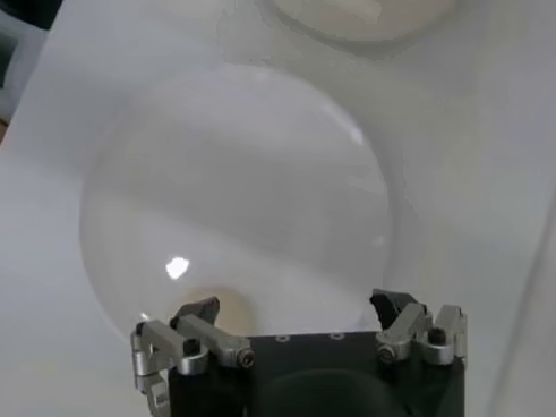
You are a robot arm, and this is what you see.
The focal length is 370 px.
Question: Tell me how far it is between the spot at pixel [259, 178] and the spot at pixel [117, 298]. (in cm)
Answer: 19.1cm

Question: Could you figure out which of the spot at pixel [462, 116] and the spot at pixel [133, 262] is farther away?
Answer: the spot at pixel [462, 116]

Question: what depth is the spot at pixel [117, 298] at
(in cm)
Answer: 37.5cm

